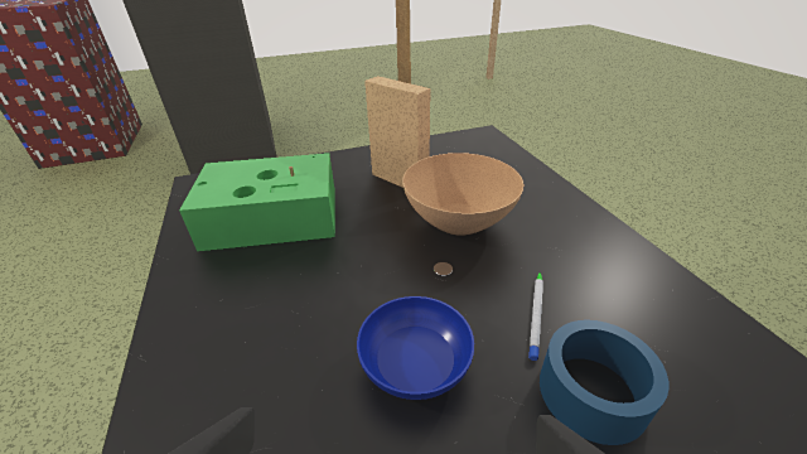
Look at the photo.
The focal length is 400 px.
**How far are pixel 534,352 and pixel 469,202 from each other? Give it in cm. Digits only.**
28.7

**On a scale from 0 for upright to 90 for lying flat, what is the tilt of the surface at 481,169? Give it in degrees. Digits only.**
25

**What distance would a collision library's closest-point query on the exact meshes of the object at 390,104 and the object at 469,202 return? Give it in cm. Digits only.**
1.8

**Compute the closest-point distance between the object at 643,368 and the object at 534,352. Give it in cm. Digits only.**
0.6

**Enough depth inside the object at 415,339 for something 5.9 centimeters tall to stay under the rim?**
No

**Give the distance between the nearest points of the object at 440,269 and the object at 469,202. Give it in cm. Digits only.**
4.6

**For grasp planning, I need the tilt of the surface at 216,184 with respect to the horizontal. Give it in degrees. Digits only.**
0

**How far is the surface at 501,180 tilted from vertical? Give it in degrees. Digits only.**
28

